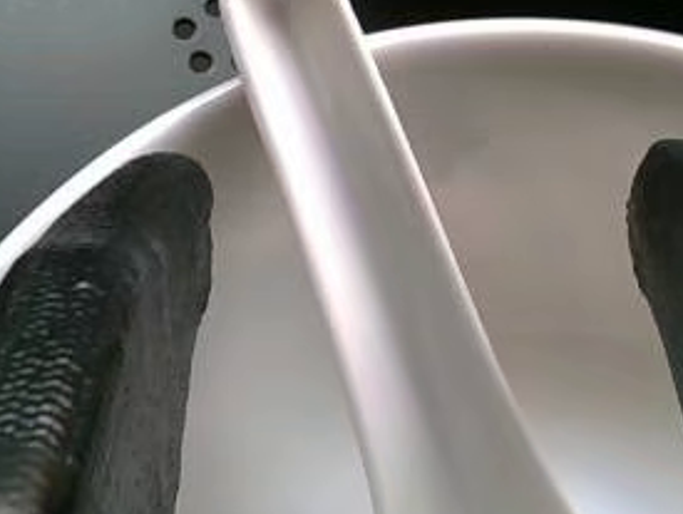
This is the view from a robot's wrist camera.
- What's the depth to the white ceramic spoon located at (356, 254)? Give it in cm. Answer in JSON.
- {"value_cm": 11.5}
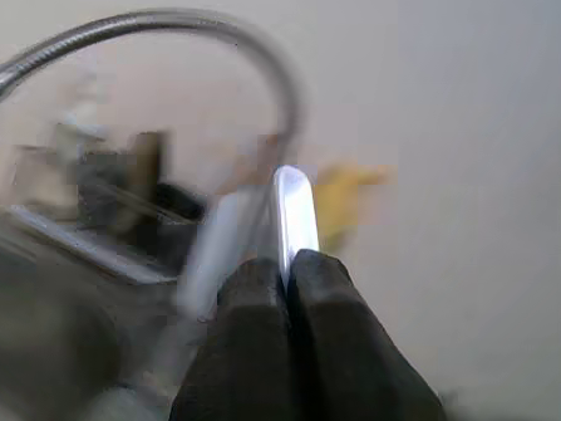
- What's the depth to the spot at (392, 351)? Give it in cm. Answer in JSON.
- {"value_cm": 6.8}
